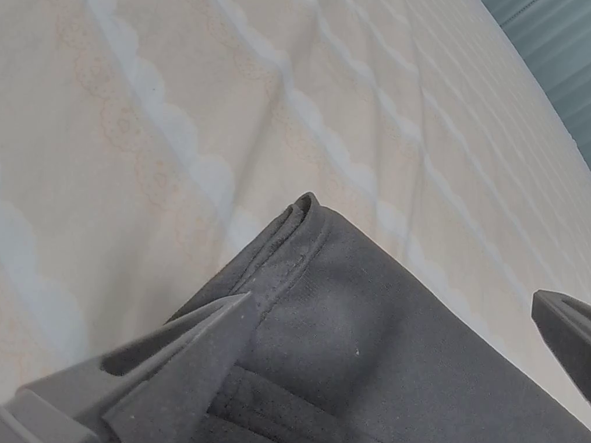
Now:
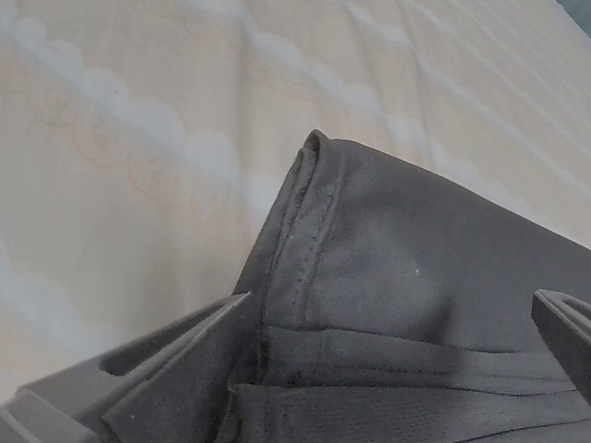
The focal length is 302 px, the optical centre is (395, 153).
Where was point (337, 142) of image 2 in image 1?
[325, 210]
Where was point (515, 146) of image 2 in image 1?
[490, 264]
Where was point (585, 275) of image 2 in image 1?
[524, 407]
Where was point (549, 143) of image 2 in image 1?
[524, 270]
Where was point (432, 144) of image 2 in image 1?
[411, 239]
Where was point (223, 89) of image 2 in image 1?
[244, 127]
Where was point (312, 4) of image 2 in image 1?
[347, 79]
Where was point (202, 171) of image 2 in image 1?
[199, 190]
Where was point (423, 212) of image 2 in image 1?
[381, 299]
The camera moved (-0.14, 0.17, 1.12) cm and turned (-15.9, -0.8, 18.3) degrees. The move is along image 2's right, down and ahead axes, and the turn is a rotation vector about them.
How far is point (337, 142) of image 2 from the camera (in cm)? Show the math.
Same point in image 1: (325, 210)
Lens distortion: small
Corrected for the turn = (325, 210) rotated by (15.9, 0.8, -18.3) degrees = (339, 145)
Shift in y = 145 − 142 = 3 px, too small to triangulate
Depth ≈ 12.8 cm
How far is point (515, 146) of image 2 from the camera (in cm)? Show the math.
Same point in image 1: (490, 264)
Lens distortion: too large to triangulate
Depth ≈ 24.3 cm
